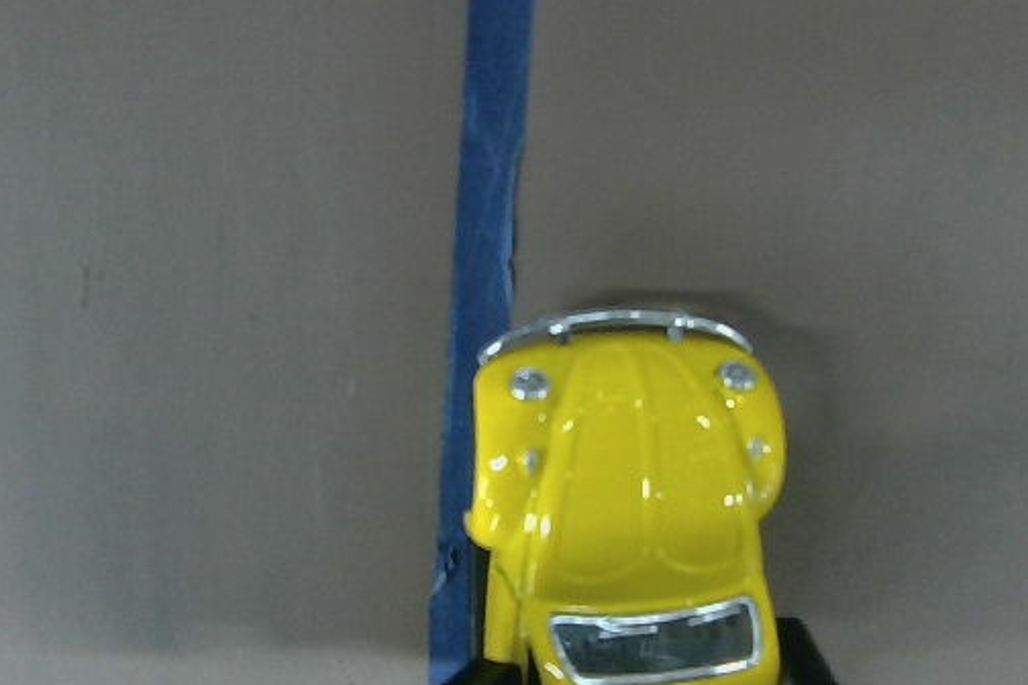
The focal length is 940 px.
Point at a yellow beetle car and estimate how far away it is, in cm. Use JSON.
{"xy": [631, 447], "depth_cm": 13.2}
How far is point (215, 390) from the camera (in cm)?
15.4
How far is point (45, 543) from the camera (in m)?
0.156
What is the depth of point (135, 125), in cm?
14.5
